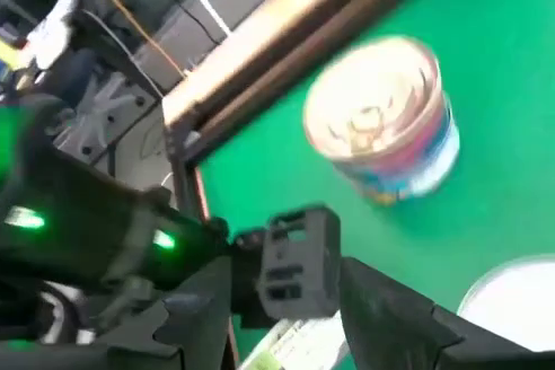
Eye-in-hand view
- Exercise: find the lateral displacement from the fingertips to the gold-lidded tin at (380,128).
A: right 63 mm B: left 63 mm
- A: right 63 mm
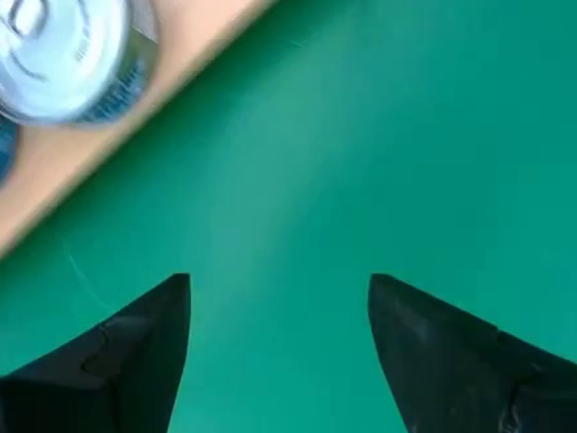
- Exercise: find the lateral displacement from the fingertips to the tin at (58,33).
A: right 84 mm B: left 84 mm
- B: left 84 mm
